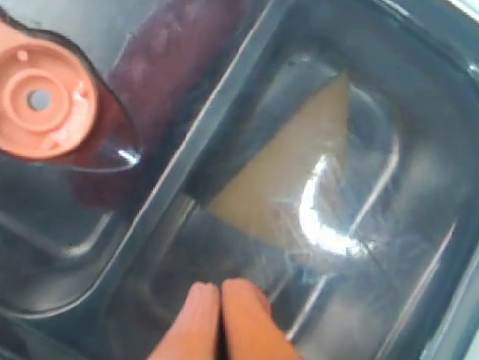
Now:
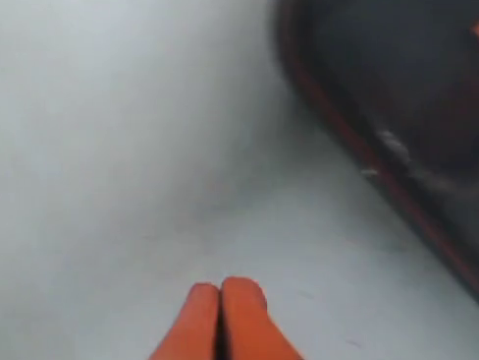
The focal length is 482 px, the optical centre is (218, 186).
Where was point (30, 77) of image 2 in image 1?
out of view
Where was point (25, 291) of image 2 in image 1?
out of view
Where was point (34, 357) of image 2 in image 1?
out of view
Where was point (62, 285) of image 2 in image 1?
out of view
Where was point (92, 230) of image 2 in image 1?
out of view
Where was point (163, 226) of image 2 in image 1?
out of view
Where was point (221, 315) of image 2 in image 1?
on the gripper
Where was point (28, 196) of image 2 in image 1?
out of view
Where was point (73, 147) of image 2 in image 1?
out of view
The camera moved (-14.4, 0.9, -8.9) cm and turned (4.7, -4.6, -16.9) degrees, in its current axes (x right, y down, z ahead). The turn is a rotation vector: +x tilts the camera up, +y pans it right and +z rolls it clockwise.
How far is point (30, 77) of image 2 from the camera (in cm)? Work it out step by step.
In image 1: out of view, so can't triangulate
Depth ≈ 26.2 cm
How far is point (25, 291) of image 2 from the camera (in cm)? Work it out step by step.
In image 1: out of view, so can't triangulate
Depth ≈ 26.4 cm
